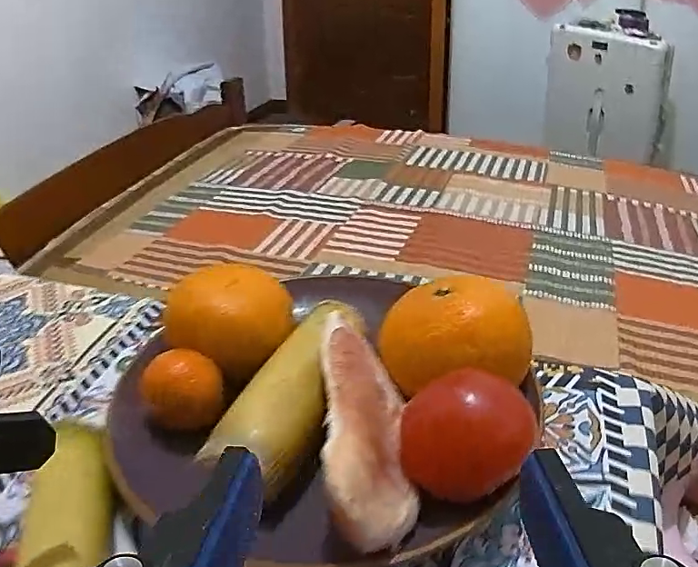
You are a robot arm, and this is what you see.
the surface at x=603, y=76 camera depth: 57.8 in.
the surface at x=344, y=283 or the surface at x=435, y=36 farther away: The surface at x=435, y=36.
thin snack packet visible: No.
